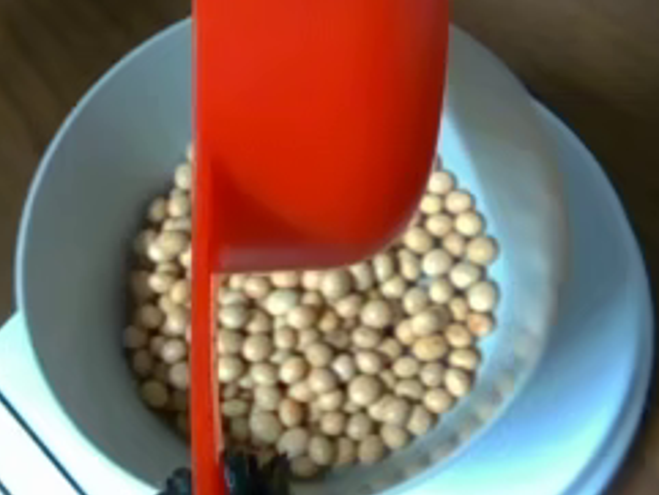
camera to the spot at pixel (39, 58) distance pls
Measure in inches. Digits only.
13

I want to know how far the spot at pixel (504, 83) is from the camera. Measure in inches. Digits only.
7

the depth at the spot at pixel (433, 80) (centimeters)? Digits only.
11

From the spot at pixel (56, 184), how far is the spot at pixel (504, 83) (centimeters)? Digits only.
10

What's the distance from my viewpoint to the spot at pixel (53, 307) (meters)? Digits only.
0.20

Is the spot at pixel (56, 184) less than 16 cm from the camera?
no

